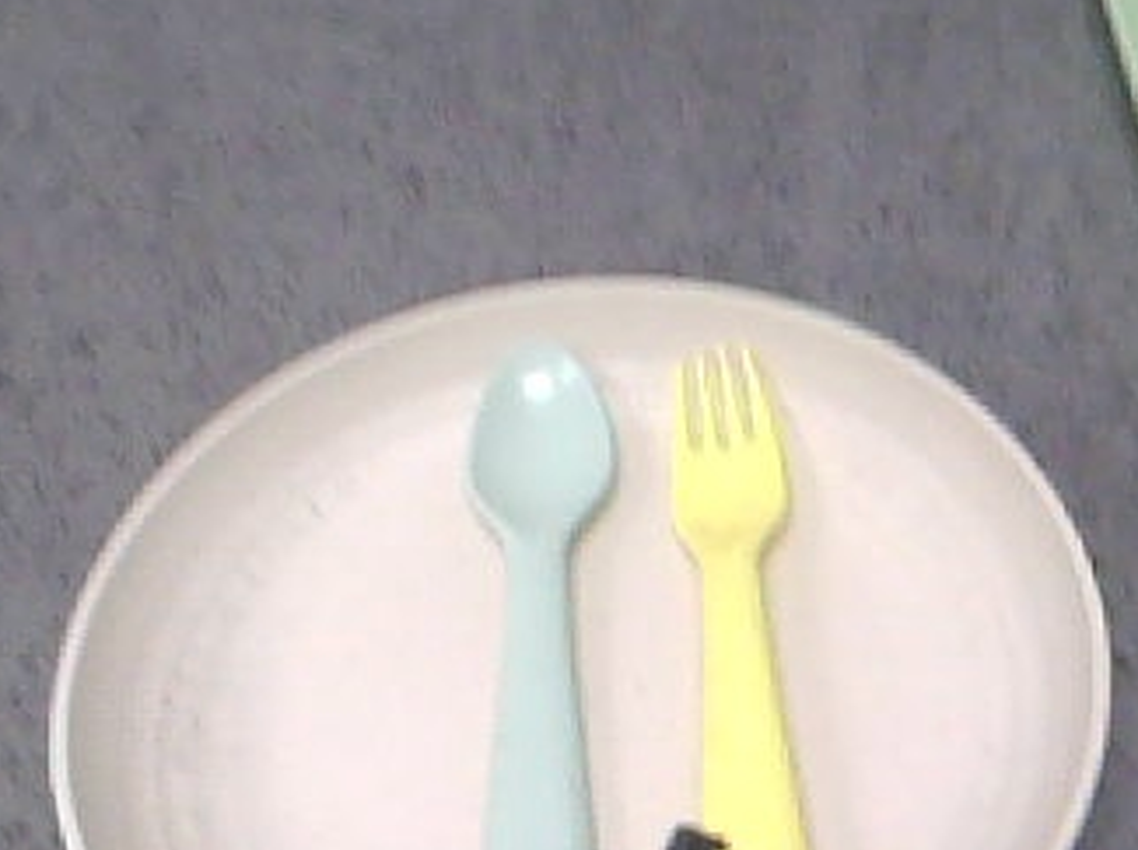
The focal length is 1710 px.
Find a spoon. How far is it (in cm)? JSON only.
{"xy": [544, 445], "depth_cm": 37.7}
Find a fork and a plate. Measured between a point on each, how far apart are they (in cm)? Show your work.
Fork: at (730, 466), depth ≈ 37.3 cm
Plate: at (271, 718), depth ≈ 34.9 cm
Gap across the image ≈ 10.8 cm
Depth gap = 37.3 - 34.9 = 2.4 cm
Straight-line distance = √(gap across the image² + depth gap²) = √(10.8² + 2.4²) = 11.1 cm
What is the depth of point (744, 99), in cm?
45.9
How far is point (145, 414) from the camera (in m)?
0.405
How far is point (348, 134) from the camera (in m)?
0.460
